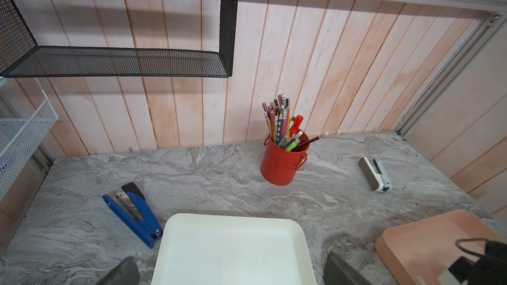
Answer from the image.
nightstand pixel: Can't see any nightstand.
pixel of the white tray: (229, 220)
